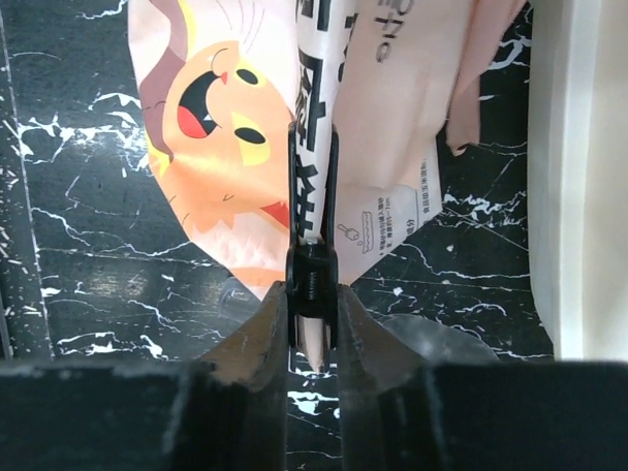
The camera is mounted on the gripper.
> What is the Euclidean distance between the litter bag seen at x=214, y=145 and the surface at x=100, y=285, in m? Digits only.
0.172
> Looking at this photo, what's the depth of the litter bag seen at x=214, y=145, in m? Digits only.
0.181
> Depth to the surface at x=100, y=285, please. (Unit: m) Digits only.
0.290
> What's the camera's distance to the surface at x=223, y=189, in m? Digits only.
0.186
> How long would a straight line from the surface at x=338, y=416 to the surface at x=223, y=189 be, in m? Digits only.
0.236
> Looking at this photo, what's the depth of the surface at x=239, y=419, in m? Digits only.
0.047
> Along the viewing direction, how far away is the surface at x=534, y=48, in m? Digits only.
0.229
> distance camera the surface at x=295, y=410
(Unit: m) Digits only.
0.332
